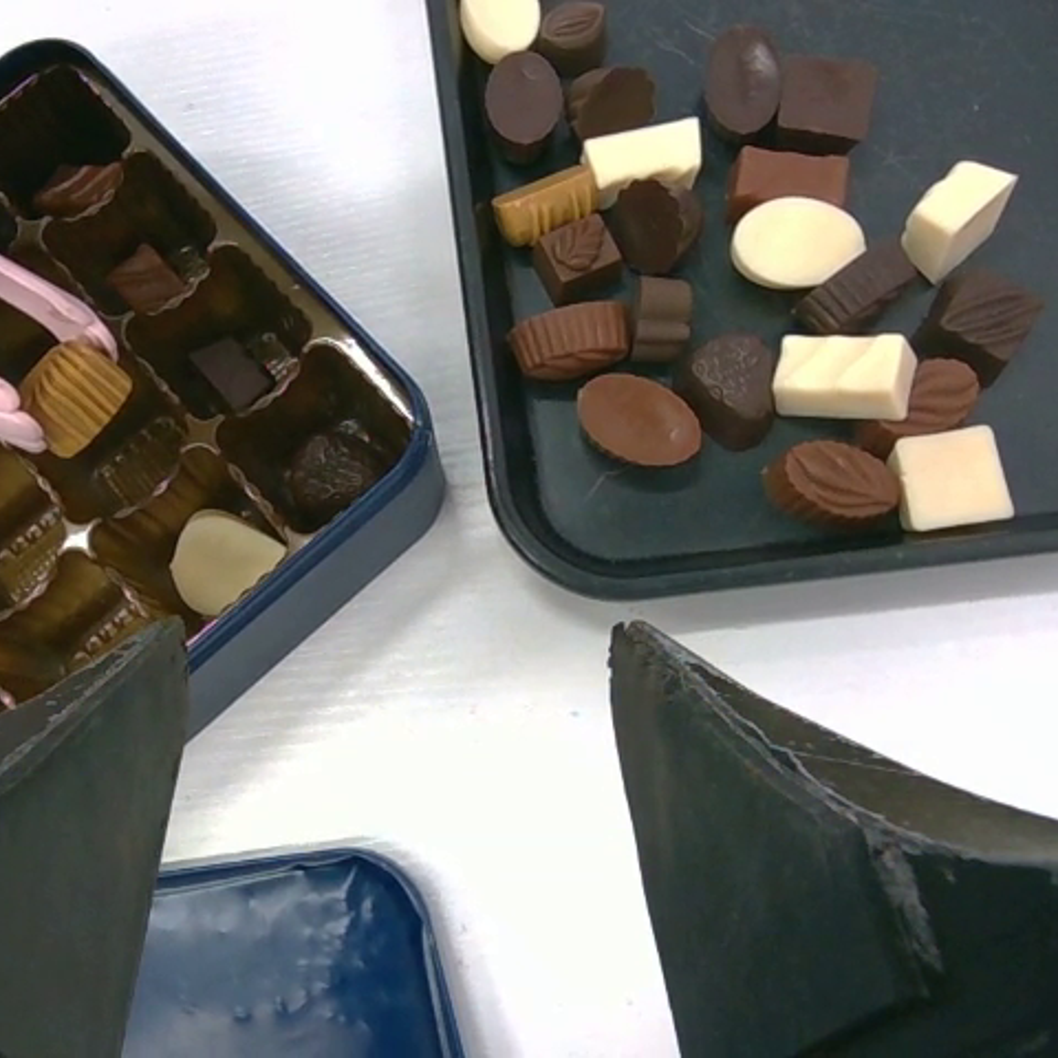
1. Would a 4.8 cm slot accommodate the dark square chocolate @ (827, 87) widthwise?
yes
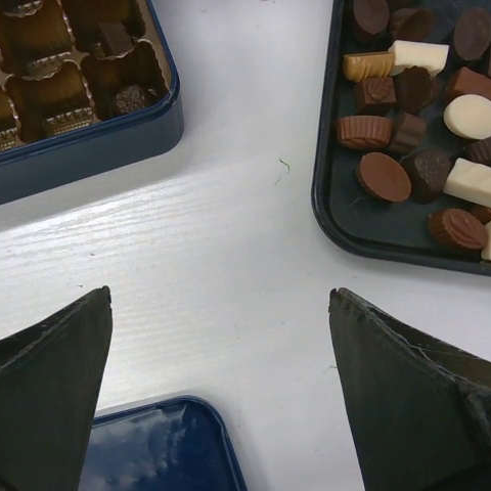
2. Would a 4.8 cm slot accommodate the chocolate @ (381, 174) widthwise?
yes
